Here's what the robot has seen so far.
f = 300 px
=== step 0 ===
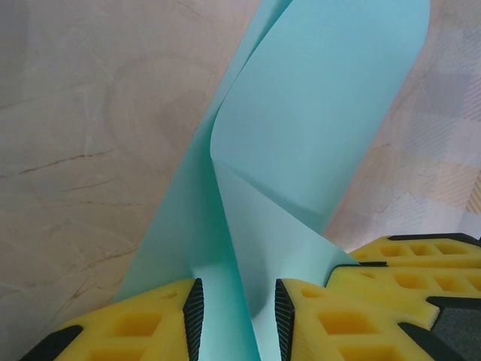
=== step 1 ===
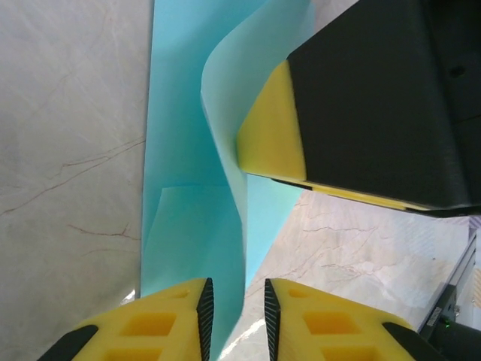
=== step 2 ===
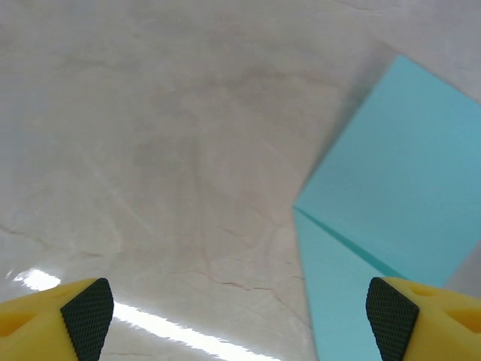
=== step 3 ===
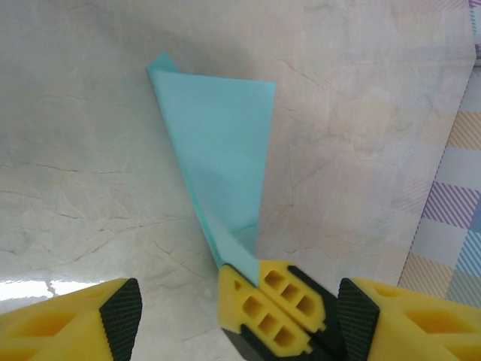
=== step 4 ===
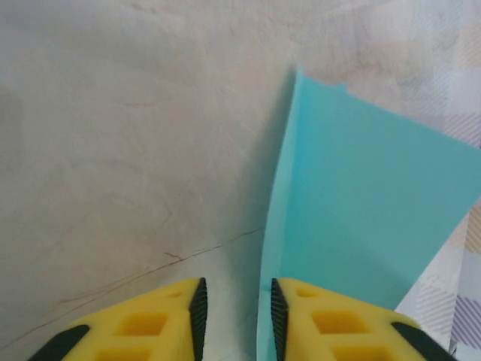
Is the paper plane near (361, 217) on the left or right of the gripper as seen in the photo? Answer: right
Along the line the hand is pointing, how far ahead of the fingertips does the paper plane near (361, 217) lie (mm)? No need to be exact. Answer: 46 millimeters
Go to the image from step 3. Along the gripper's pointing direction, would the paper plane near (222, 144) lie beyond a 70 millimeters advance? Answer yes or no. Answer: yes
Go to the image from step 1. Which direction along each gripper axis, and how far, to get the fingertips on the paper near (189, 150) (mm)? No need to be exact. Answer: left 18 millimeters; up 35 millimeters; forward 35 millimeters
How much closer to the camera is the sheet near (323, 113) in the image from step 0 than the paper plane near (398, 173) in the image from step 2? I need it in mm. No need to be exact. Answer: 60 millimeters
